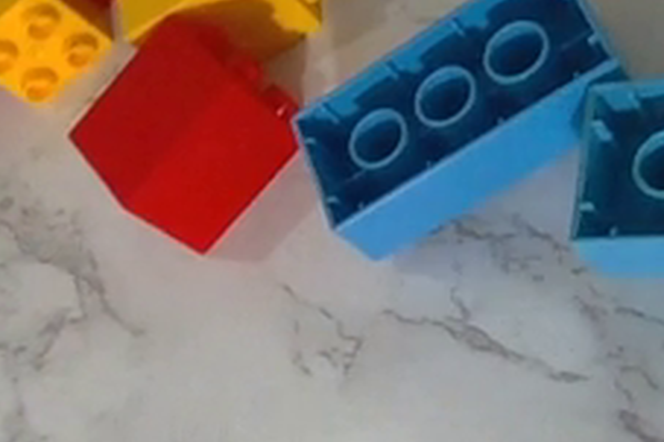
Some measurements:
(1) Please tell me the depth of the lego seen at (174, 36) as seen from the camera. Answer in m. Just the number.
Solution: 0.266
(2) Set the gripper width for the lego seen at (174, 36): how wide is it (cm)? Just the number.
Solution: 4.4
